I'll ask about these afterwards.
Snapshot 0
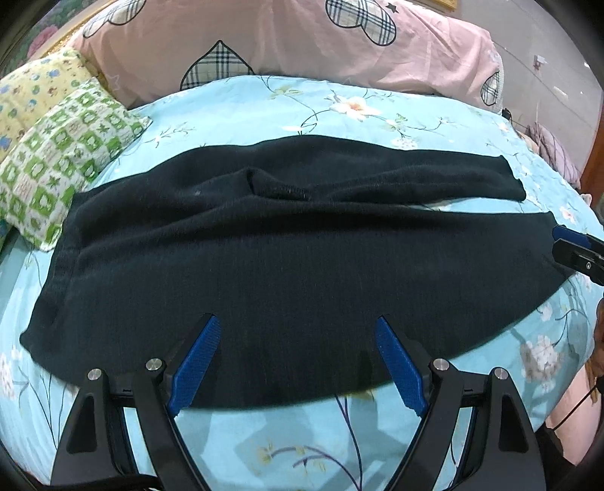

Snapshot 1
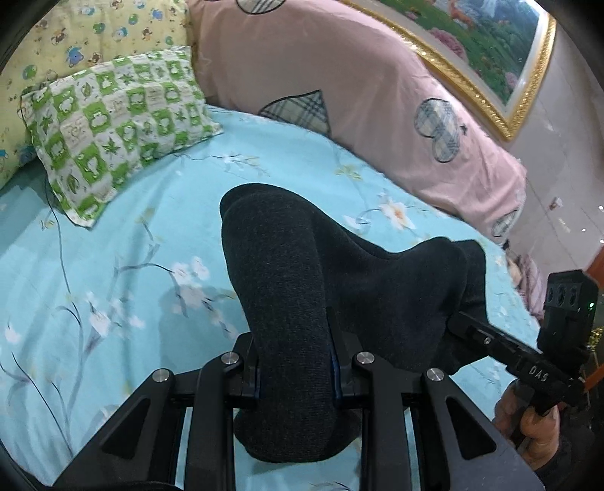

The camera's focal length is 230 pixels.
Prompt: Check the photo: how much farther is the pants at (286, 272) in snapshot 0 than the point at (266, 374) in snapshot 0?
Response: 3.9 centimetres

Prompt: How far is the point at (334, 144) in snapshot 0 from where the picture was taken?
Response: 27.2 centimetres

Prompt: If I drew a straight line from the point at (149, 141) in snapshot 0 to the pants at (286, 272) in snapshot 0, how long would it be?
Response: 38.2 centimetres

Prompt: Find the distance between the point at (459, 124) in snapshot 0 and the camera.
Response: 38.6 centimetres

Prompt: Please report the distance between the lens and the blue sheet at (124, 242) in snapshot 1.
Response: 20.4 centimetres

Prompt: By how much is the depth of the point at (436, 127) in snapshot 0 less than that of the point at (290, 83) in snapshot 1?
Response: 5.7 centimetres

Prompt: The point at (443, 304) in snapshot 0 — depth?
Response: 15.1 centimetres

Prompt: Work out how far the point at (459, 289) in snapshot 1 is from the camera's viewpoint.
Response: 15.6 centimetres

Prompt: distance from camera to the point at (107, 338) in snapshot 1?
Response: 14.1 centimetres

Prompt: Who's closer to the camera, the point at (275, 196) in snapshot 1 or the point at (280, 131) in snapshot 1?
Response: the point at (275, 196) in snapshot 1

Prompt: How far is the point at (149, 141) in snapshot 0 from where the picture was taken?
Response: 33.1 centimetres

